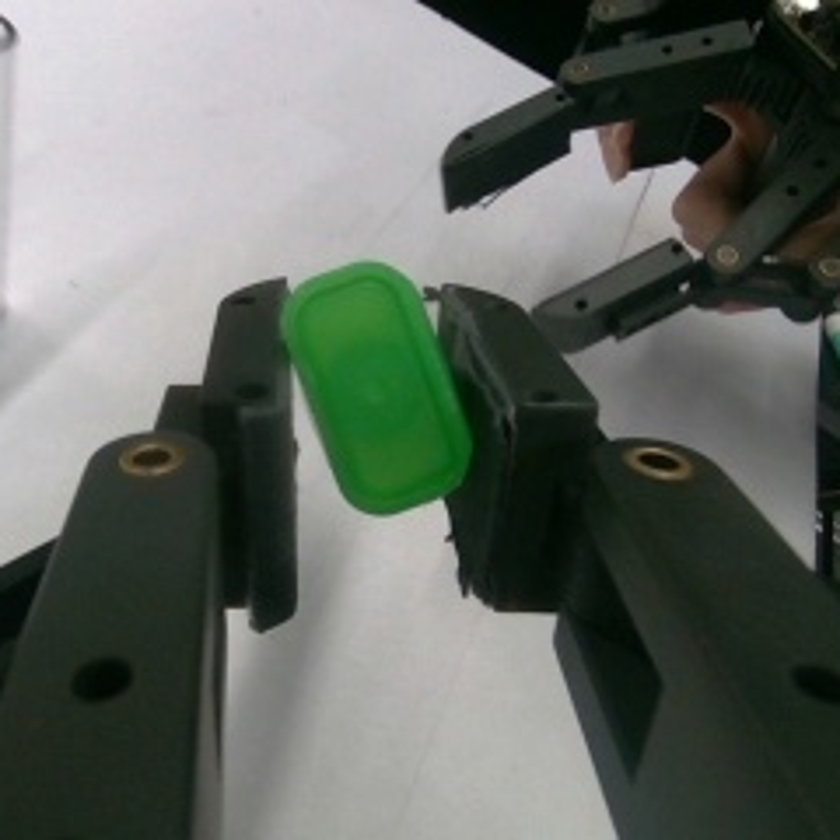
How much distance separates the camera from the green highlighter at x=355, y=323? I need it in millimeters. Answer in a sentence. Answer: From where the picture was taken, the green highlighter at x=355, y=323 is about 95 millimeters away.
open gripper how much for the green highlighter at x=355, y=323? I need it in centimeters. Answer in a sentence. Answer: Measured across, the green highlighter at x=355, y=323 comes to 1.7 centimeters.
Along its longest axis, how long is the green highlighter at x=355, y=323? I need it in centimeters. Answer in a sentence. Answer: Judging from the image, the green highlighter at x=355, y=323 is about 3.1 centimeters long.
